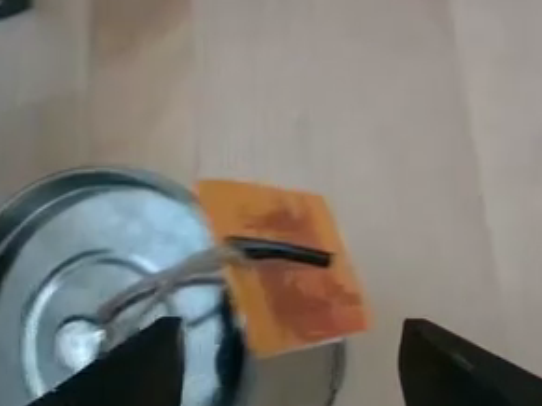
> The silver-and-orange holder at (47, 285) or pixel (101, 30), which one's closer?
That would be the silver-and-orange holder at (47, 285).
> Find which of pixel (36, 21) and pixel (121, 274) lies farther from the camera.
Pixel (36, 21) is the farther one.
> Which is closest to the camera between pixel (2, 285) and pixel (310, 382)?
Pixel (2, 285) is nearer the lens.
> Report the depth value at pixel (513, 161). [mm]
Maybe 192 millimetres.
